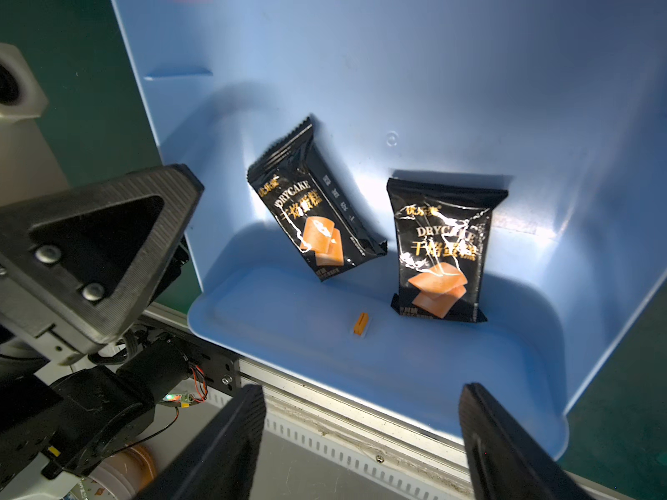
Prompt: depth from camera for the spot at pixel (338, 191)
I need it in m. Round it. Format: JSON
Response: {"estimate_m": 0.19}

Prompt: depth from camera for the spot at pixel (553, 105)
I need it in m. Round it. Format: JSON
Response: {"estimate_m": 0.13}

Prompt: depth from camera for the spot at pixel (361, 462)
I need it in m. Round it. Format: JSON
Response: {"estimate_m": 0.35}

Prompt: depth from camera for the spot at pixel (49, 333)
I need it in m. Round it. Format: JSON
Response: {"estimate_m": 0.12}

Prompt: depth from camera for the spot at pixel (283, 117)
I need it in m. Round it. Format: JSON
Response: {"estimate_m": 0.19}

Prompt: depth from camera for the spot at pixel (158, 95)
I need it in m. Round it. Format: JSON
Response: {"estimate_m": 0.16}

